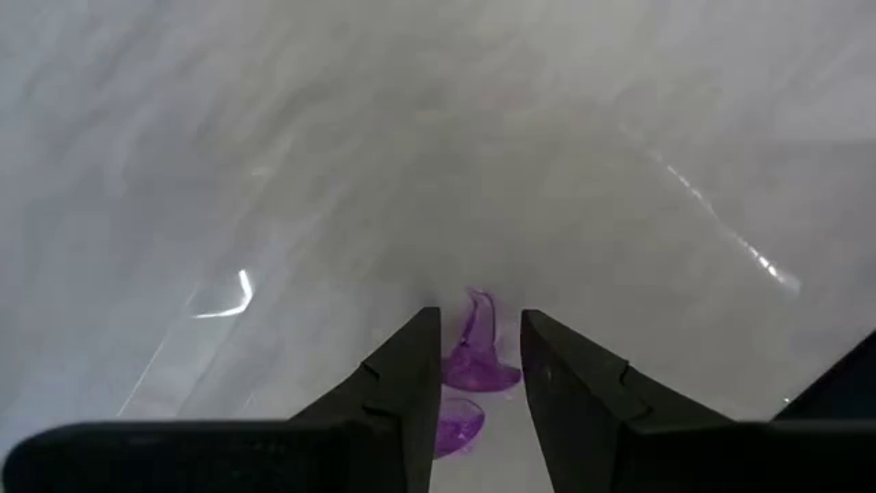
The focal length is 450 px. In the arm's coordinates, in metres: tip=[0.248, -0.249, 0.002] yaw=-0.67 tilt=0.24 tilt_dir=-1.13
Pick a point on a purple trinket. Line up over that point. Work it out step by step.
Purple trinket: at (479, 363)
Where the gripper would land: (477, 316)
Offset right in the picture ≈ 0.001 m
Offset up in the picture ≈ -0.014 m
Picture right, in the arm's axes = (cos(yaw), sin(yaw)) = (cos(-0.67), sin(-0.67)) = (0.784, -0.621)
Picture up, in the arm's axes = (-sin(yaw), cos(yaw)) = (0.621, 0.784)
Move = offset right × picture right + offset up × picture up = 0.001 × (0.784, -0.621) + (-0.014) × (0.621, 0.784) = (-0.008, -0.012) m
Target = tip + move = (0.248, -0.249) + (-0.008, -0.012) = (0.240, -0.261) m
Distance to move = √((-0.008)² + (-0.012)²) = 0.014 m
Lined up before the move (within 0.02 m)? 0.014 < 0.02, so yes
